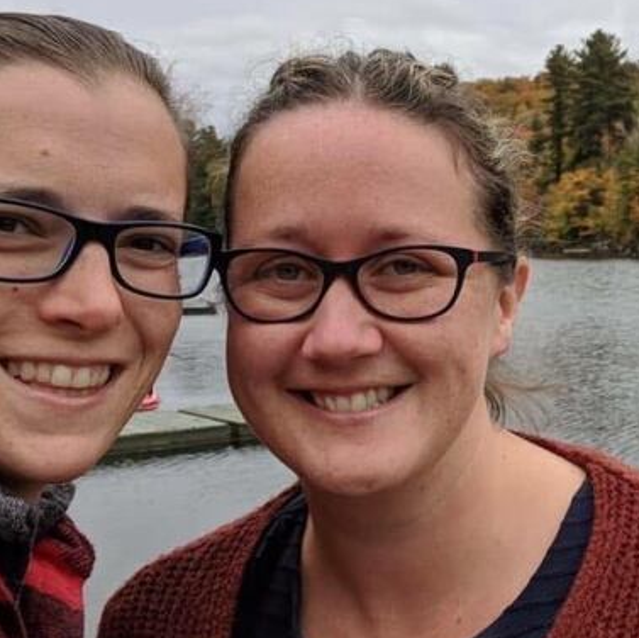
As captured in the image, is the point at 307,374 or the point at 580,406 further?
the point at 580,406

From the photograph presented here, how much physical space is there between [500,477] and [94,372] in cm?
60

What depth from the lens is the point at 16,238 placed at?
141 cm

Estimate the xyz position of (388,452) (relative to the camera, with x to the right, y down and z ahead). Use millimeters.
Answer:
(93, 177, 1529)

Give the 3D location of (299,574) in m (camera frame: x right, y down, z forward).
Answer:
(-0.03, 0.40, 1.79)

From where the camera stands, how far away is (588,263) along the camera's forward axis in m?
56.9

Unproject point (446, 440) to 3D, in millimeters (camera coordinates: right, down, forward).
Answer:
(174, 165, 1566)

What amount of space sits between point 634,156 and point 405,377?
68.9 meters

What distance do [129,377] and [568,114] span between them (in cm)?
7912

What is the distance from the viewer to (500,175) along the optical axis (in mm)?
1717

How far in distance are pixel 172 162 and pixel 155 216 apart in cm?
10

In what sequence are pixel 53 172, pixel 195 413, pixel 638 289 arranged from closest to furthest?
pixel 53 172
pixel 195 413
pixel 638 289

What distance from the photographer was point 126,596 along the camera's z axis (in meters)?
1.88

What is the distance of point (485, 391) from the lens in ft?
6.64

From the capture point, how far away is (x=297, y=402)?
158 cm

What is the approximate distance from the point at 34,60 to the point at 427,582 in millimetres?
864

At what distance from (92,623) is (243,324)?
219 inches

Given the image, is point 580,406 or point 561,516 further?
point 580,406

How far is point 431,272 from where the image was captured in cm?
157

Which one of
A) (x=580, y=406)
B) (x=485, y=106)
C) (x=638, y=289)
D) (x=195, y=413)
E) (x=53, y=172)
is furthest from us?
(x=638, y=289)

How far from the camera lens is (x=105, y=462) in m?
11.4

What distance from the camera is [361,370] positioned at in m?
1.54
